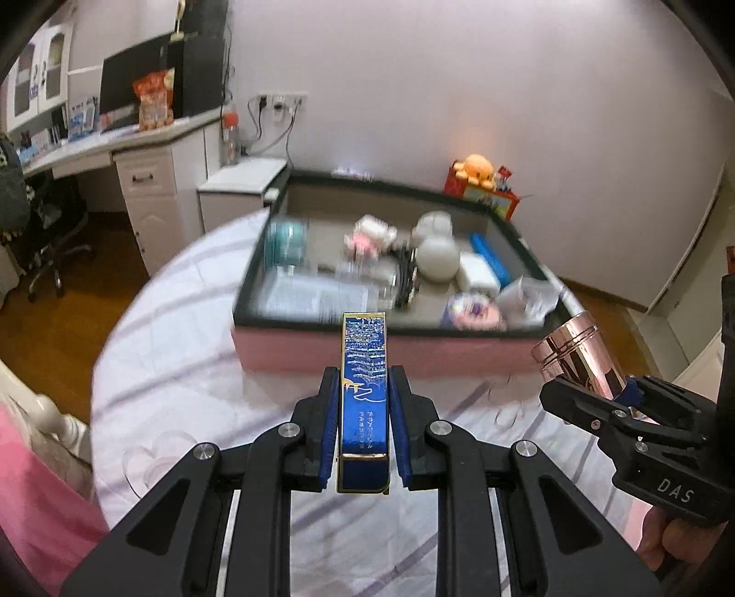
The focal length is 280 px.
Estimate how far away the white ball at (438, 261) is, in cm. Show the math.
Real size ≈ 4.7 cm
Edges: (438, 236), (438, 282)
Size in the image = 282 - 236 = 46 px
Distance = focal length * real size / size in the image = 280 * 4.7 / 46 = 28.6 cm
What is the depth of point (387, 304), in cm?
25.0
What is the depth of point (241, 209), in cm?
104.6
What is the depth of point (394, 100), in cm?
104.6
